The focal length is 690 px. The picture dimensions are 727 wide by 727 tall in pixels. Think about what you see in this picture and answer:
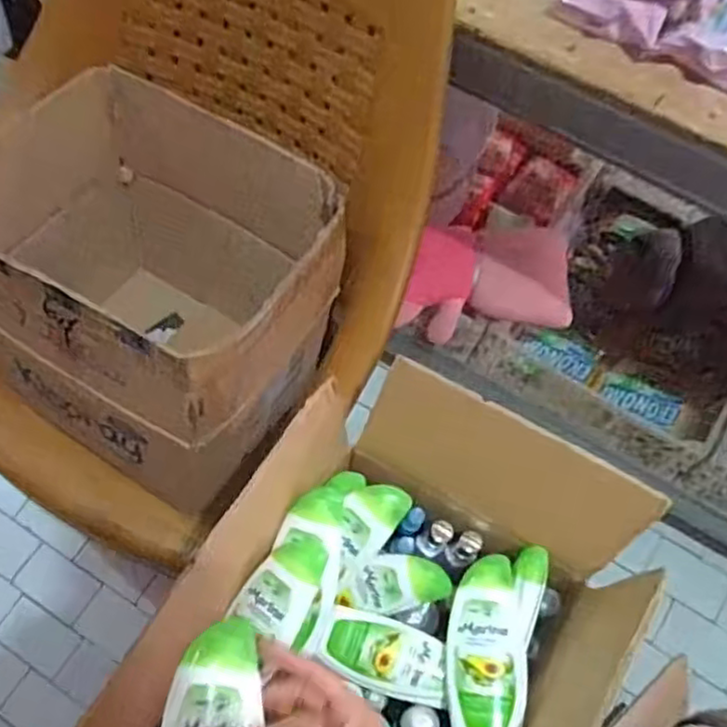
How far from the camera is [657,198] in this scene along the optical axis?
4.749 ft

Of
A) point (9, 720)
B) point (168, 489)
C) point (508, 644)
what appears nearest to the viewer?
point (508, 644)

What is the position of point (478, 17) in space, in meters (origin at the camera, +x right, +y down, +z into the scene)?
(0.103, -0.325, 0.756)

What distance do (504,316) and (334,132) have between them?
49.6 centimetres

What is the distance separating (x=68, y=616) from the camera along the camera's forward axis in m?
1.174

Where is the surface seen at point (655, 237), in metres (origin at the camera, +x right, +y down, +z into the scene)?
(0.494, -0.200, 1.326)

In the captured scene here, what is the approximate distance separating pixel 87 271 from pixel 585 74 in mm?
641

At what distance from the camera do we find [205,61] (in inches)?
34.63

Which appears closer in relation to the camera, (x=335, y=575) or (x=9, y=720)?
(x=335, y=575)

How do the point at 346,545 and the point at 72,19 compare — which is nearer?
the point at 346,545

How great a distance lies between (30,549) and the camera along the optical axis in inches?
47.92

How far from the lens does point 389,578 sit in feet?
2.119

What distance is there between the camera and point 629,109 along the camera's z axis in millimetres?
735

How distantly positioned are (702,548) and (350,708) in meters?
1.107

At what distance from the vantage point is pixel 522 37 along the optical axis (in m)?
0.751

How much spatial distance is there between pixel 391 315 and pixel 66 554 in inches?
33.17

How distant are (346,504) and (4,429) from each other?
0.628 m

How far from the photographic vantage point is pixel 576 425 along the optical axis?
1.244 meters

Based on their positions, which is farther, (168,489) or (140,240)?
(140,240)

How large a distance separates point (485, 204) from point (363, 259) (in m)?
0.625

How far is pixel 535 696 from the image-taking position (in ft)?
2.003

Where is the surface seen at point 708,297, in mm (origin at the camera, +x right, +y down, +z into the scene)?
(576, -93, 1298)

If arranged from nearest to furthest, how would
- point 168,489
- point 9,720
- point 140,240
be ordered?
point 168,489 < point 140,240 < point 9,720
